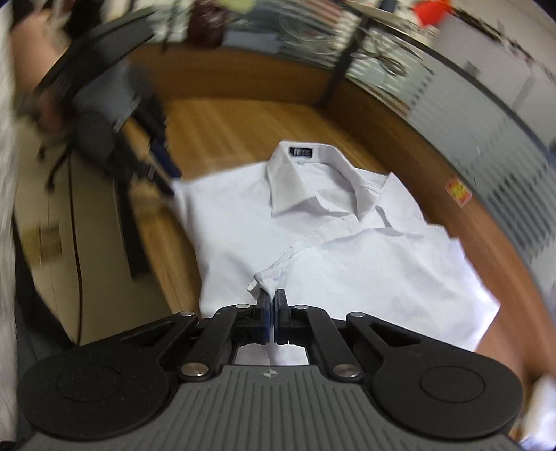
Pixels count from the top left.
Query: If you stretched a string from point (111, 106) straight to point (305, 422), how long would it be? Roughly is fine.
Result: 24 centimetres
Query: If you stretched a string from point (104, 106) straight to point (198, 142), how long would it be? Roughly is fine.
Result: 22 centimetres
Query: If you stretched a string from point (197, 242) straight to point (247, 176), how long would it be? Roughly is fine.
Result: 14 centimetres
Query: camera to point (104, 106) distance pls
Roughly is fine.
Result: 17 centimetres
